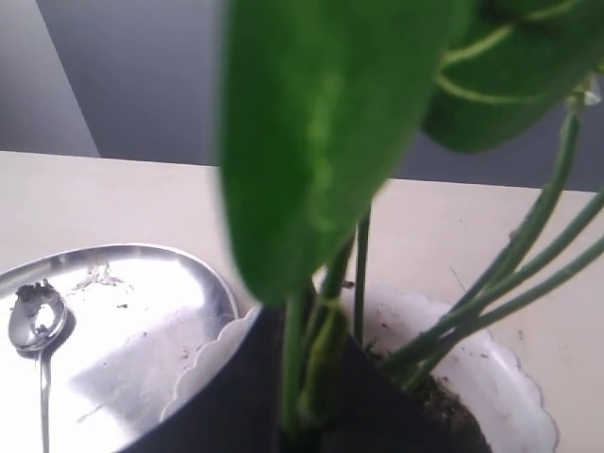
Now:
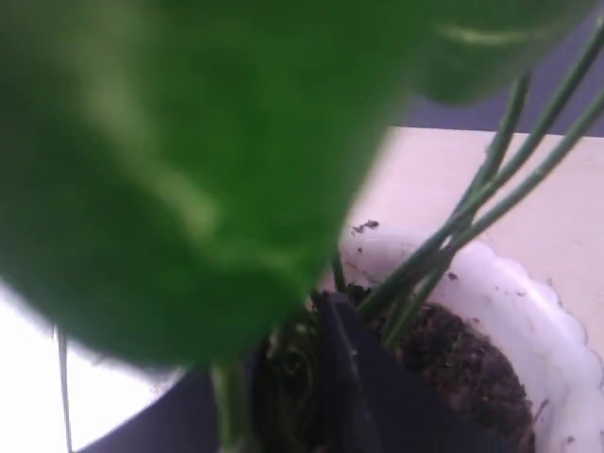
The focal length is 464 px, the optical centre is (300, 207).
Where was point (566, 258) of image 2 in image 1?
[536, 310]
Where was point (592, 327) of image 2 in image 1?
[560, 379]
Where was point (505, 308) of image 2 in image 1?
[471, 368]
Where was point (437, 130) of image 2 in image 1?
[414, 183]
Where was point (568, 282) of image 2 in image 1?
[538, 335]
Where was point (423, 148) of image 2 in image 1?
[401, 200]
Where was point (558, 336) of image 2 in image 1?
[517, 397]
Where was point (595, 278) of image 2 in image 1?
[562, 331]
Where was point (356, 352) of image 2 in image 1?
on the gripper
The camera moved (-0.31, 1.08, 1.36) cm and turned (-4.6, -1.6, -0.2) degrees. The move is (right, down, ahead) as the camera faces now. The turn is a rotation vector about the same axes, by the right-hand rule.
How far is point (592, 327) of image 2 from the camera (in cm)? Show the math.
Same point in image 1: (560, 379)
Lens distortion: small
Corrected for the turn = (560, 379) rotated by (4.6, 1.6, 0.2) degrees = (570, 341)
Parallax in x = 570 - 592 = -22 px
Pixels from centre = 570 - 300 = 270 px
Depth = (focal length * move right - pixels from centre * move ahead) / parallax = (464 * (-0.31) - 270 * 1.36) / (-22) = (-143.84 - 367.2) / (-22) = -511.04 / (-22) = 23.2 cm
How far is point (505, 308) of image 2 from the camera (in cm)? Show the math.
Same point in image 1: (471, 368)
Lens distortion: small
Corrected for the turn = (471, 368) rotated by (4.6, 1.6, 0.2) degrees = (481, 329)
Parallax in x = 481 - 505 = -24 px
Pixels from centre = 481 - 300 = 181 px
Depth = (focal length * move right - pixels from centre * move ahead) / parallax = (464 * (-0.31) - 181 * 1.36) / (-24) = (-143.84 - 246.16) / (-24) = -390 / (-24) = 16.2 cm
